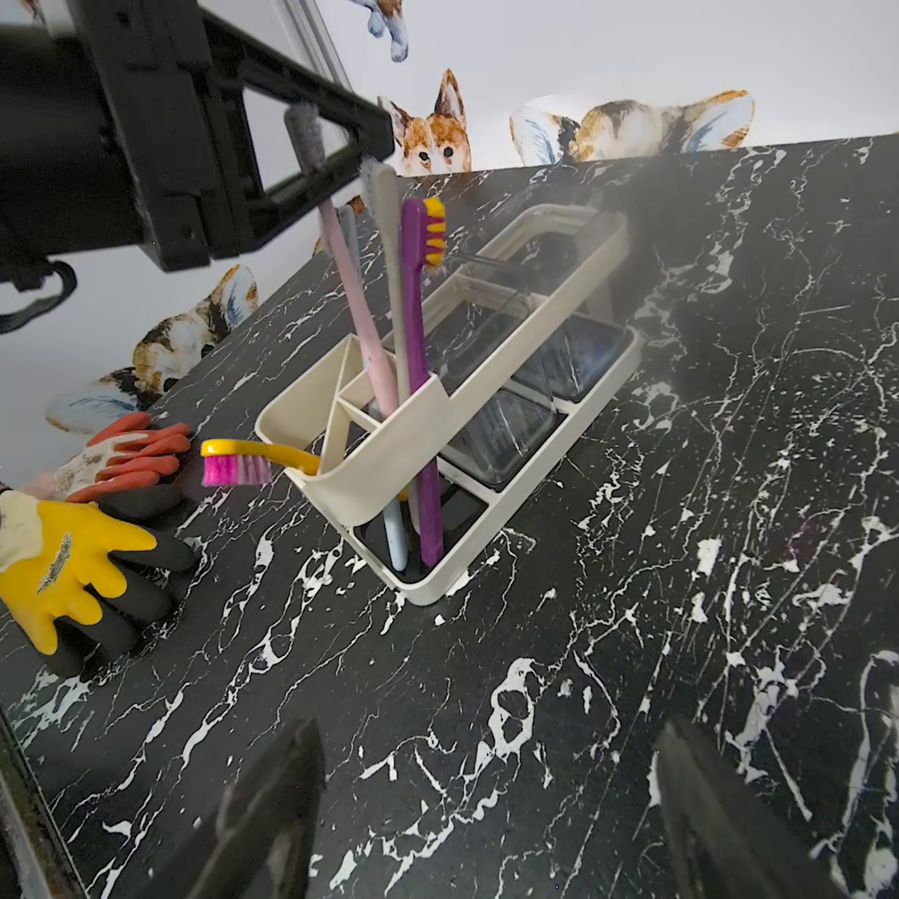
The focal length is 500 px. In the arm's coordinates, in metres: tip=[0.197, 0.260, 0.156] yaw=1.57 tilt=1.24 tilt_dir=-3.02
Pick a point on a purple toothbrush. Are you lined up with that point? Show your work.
Purple toothbrush: pixel (414, 349)
Where the gripper would land if lowered straight down: (617, 860)
Gap right in the picture ~ -0.042 m
Gap up in the picture ~ 0.155 m
Picture right, in the arm's axes = (cos(yaw), sin(yaw)) = (cos(1.57), sin(1.57)) = (0.001, 1.000)
Picture up, in the arm's axes = (-sin(yaw), cos(yaw)) = (-1.000, 0.001)
Move = gap right * picture right + gap up * picture up = -0.042 * (0.001, 1.000) + 0.155 * (-1.000, 0.001) = (-0.155, -0.042) m
Target = tip + move = (0.197, 0.260) + (-0.155, -0.042) = (0.042, 0.218) m
Distance to move = sqrt((-0.155)**2 + (-0.042)**2) = 0.161 m
Lined up (within 0.02 m)? 0.161 >= 0.02, so no
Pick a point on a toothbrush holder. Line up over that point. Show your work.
Toothbrush holder: pixel (383, 459)
Where the gripper would land if lowered straight down: (617, 860)
Gap right in the picture ~ -0.068 m
Gap up in the picture ~ 0.127 m
Picture right, in the arm's axes = (cos(yaw), sin(yaw)) = (cos(1.57), sin(1.57)) = (0.001, 1.000)
Picture up, in the arm's axes = (-sin(yaw), cos(yaw)) = (-1.000, 0.001)
Move = gap right * picture right + gap up * picture up = -0.068 * (0.001, 1.000) + 0.127 * (-1.000, 0.001) = (-0.127, -0.068) m
Target = tip + move = (0.197, 0.260) + (-0.127, -0.068) = (0.070, 0.192) m
Distance to move = sqrt((-0.127)**2 + (-0.068)**2) = 0.144 m
Lined up before the move (within 0.02 m)? 0.144 >= 0.02, so no
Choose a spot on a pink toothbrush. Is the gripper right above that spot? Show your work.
Pink toothbrush: pixel (356, 296)
Where the gripper would land if lowered straight down: (617, 860)
Gap right in the picture ~ -0.059 m
Gap up in the picture ~ 0.166 m
Picture right, in the arm's axes = (cos(yaw), sin(yaw)) = (cos(1.57), sin(1.57)) = (0.001, 1.000)
Picture up, in the arm's axes = (-sin(yaw), cos(yaw)) = (-1.000, 0.001)
Move = gap right * picture right + gap up * picture up = -0.059 * (0.001, 1.000) + 0.166 * (-1.000, 0.001) = (-0.166, -0.059) m
Target = tip + move = (0.197, 0.260) + (-0.166, -0.059) = (0.031, 0.201) m
Distance to move = sqrt((-0.166)**2 + (-0.059)**2) = 0.176 m
Lined up (within 0.02 m)? 0.176 >= 0.02, so no
